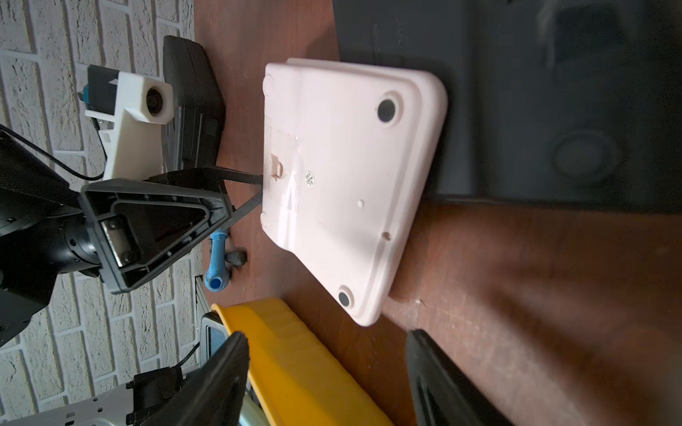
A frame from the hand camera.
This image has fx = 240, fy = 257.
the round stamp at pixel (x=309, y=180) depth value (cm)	13.9
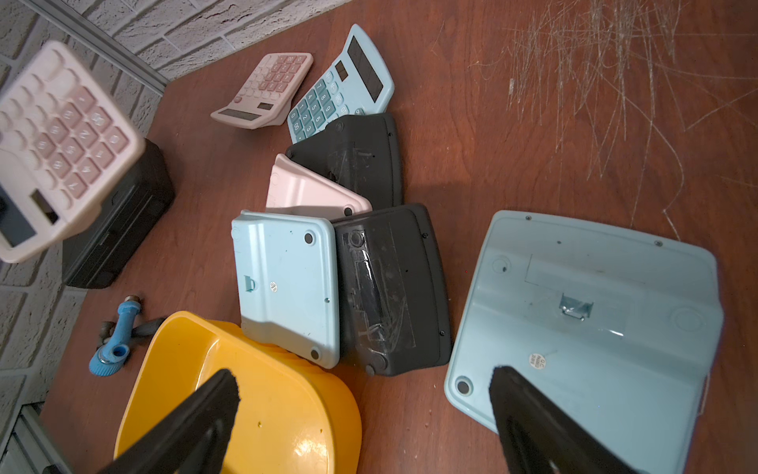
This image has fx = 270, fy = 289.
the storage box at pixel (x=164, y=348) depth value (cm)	28.2
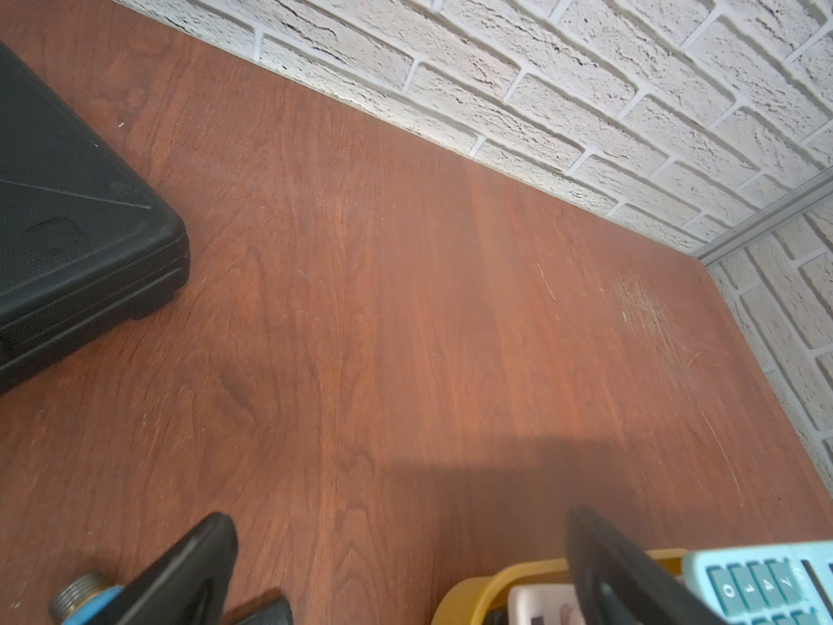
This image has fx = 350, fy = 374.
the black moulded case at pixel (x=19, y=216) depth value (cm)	17.5
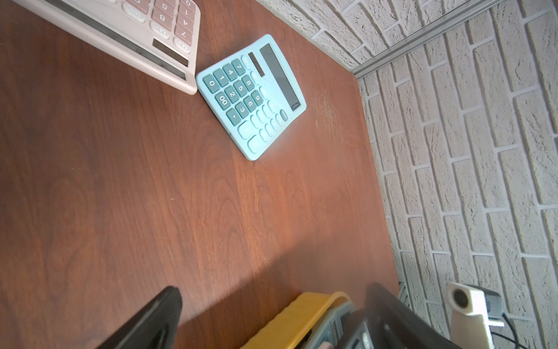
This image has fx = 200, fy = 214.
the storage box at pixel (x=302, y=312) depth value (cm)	24.1
